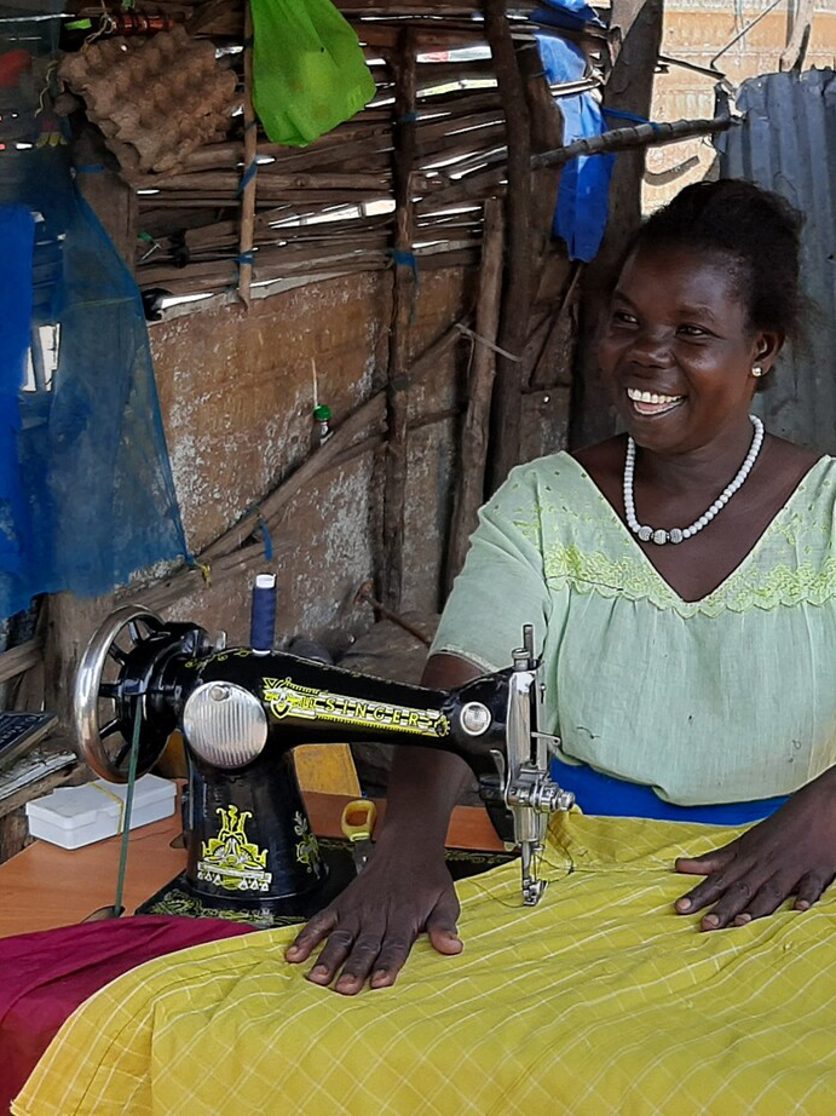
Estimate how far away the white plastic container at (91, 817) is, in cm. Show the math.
Edges: (28, 834), (176, 785)
Real span ≈ 22.6 cm
Apparent span = √((176 - 28)² + (834 - 785)²) = 156 px
Focal length ≈ 1550 px
Distance = focal length · real span / apparent span = 1550 · 22.6 / 156 = 224.6 cm
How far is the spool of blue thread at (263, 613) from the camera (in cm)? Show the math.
Edges: (266, 573), (262, 653)
Real span ≈ 11.3 cm
Apparent span = √((266 - 262)² + (653 - 573)²) = 80 px
Distance = focal length · real span / apparent span = 1550 · 11.3 / 80 = 218.9 cm
